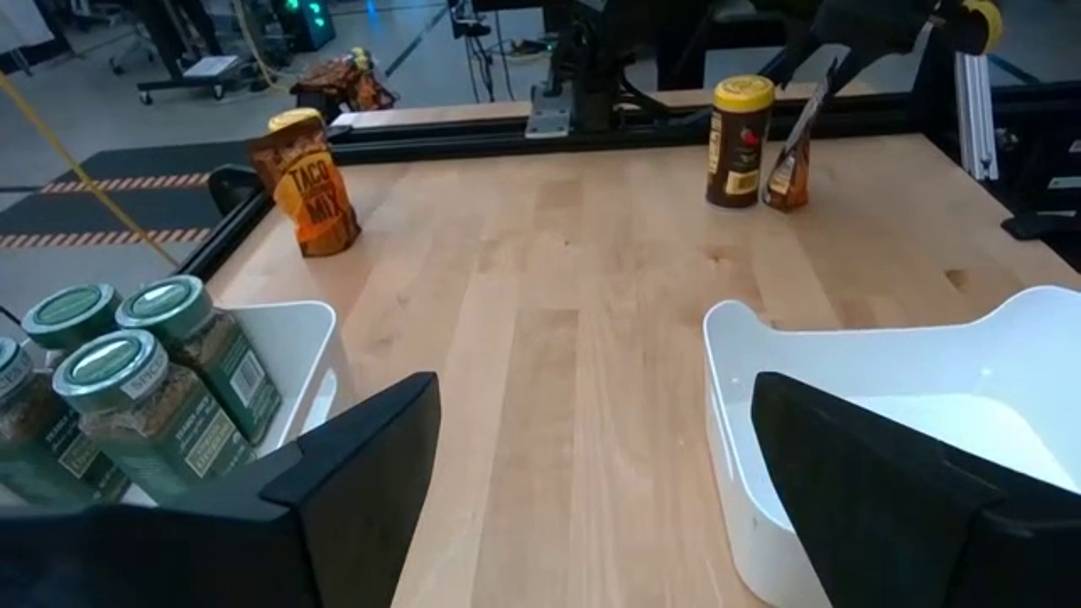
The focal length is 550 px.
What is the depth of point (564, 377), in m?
0.373
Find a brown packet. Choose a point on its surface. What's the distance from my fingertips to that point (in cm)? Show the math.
Where the fingertips would meet: at (595, 405), depth ≈ 11.0 cm
Brown packet: at (291, 151), depth ≈ 47.0 cm
Ahead = object depth - fingertip depth = 47.0 - 11.0 = 36.0 cm
Right of the fingertips ≈ -22.9 cm
Down from the fingertips ≈ -15.6 cm
Distance = √(ahead² + right² + down²) = √(36.0² + (-22.9)² + (-15.6)²) = 45.4 cm
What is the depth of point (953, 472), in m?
0.065
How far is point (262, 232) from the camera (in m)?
0.569
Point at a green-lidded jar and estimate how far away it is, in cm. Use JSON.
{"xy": [156, 421], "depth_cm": 26.8}
